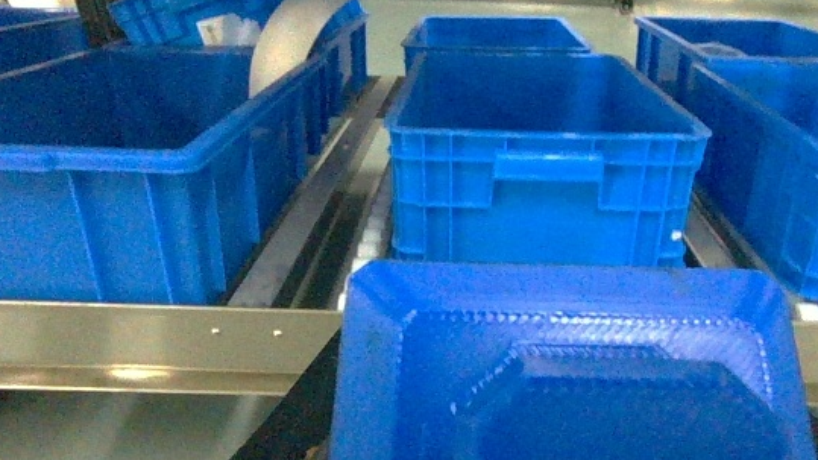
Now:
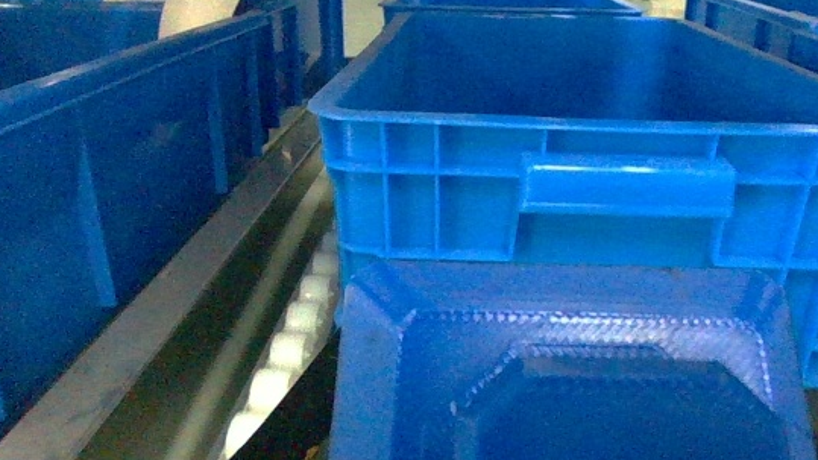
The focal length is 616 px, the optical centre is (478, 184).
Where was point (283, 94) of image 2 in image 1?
[329, 107]
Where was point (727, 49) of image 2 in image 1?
[637, 81]
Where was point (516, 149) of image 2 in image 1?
[492, 147]
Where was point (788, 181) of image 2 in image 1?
[634, 163]
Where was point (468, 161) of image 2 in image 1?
[467, 153]
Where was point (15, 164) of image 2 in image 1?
[229, 158]
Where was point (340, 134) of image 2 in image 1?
[400, 140]
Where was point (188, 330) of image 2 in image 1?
[306, 254]
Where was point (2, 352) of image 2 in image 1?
[222, 257]
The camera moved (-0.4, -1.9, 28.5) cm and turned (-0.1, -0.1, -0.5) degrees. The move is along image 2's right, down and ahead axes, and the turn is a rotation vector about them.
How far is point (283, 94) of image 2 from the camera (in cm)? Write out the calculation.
In image 1: (329, 107)
Lens distortion: small
Without the rotation = (329, 107) rotated by (0.1, 0.1, 0.5) degrees = (331, 105)
Disparity in x = 331 − 283 = 48 px
Pixels from centre = 331 − 478 = -147 px
Depth = (focal length × move right − pixels from centre × move ahead) / disparity = (616 × (-0.4) − (-147) × 28.5) / 48 = (-246.4 − (-4189.5)) / 48 = 3943.1 / 48 = 82.1 cm
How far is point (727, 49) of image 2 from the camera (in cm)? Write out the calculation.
In image 1: (637, 81)
Lens distortion: small
Without the rotation = (637, 81) rotated by (0.1, 0.1, 0.5) degrees = (639, 81)
Disparity in x = 639 − 727 = -88 px
Pixels from centre = 639 − 478 = 161 px
Depth = (focal length × move right − pixels from centre × move ahead) / disparity = (616 × (-0.4) − 161 × 28.5) / (-88) = (-246.4 − 4588.5) / (-88) = -4834.9 / (-88) = 54.9 cm
